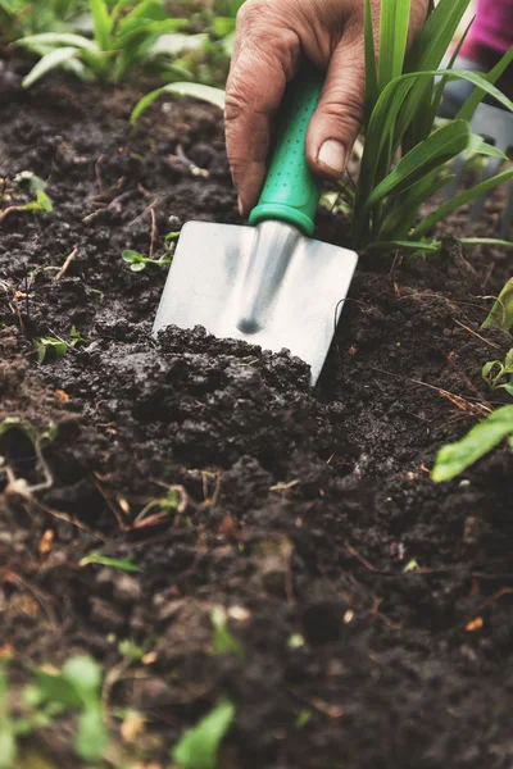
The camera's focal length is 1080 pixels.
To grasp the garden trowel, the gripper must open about 7.6cm.
